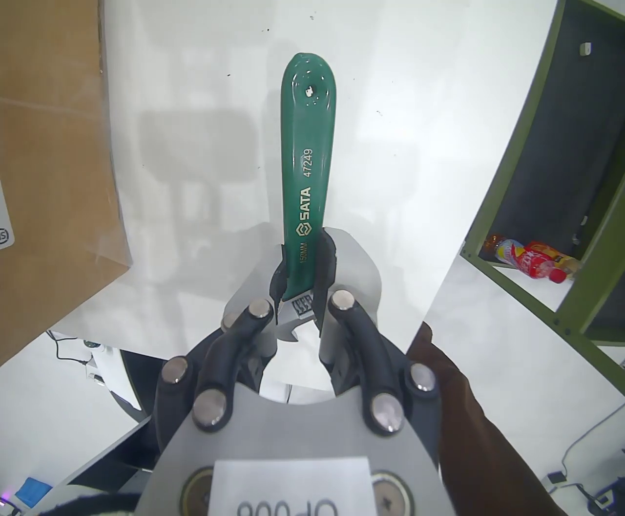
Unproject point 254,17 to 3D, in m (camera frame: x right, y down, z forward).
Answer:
(-0.024, -0.121, 0.114)

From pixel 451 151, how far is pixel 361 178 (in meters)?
0.055

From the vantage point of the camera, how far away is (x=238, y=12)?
0.113 meters

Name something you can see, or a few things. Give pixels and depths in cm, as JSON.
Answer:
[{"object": "green-handled wrench", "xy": [308, 145], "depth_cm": 9.9}, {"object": "green-framed bin", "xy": [538, 171], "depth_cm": 55.2}]

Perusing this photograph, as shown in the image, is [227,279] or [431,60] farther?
[227,279]

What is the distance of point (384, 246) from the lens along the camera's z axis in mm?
160

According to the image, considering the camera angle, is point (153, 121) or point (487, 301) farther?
point (487, 301)

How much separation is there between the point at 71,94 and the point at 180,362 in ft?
0.519

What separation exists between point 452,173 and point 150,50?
0.618 feet

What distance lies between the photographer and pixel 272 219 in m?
0.160

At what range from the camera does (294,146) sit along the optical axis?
0.099 metres

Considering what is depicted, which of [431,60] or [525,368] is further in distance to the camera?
[525,368]

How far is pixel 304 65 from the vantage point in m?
0.085

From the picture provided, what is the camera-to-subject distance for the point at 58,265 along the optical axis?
0.419ft

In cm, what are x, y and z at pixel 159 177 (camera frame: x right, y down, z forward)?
(-9.5, -4.9, 15.4)

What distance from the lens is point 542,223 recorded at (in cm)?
60.7

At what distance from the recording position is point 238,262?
0.575 ft
